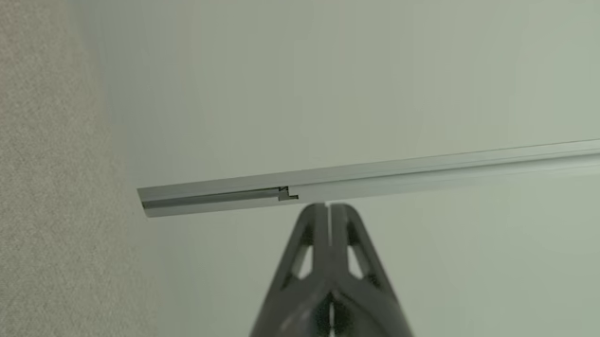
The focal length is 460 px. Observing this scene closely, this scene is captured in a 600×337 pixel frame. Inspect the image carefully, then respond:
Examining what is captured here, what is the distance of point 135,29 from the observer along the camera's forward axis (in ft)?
2.182

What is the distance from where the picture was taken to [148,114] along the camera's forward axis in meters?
0.726

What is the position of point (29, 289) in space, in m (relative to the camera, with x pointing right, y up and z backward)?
(-0.146, -0.066, -0.261)

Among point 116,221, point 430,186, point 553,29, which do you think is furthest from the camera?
point 430,186

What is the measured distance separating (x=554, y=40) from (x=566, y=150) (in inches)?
8.00

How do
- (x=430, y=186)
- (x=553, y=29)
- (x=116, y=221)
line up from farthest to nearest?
(x=430, y=186)
(x=553, y=29)
(x=116, y=221)

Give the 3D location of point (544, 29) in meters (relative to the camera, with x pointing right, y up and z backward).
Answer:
(0.364, 0.208, -0.666)

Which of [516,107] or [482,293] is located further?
[482,293]

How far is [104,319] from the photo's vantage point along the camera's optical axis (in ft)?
1.114

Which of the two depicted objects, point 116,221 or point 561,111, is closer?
point 116,221

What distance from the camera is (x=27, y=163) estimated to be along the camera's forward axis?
0.278m

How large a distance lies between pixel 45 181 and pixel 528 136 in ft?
2.341

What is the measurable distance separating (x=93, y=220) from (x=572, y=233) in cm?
85.4

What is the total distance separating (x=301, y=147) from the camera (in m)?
0.767

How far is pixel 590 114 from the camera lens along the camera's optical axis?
73.1cm

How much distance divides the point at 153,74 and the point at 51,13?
0.355 m

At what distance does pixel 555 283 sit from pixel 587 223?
0.157m

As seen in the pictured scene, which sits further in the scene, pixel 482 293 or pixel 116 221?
pixel 482 293

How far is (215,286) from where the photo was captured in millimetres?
917

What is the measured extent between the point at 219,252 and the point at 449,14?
0.569 m

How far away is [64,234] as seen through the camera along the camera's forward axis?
0.306 m

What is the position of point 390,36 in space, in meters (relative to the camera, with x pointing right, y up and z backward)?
(0.134, 0.193, -0.675)

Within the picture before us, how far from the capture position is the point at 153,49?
2.228 ft
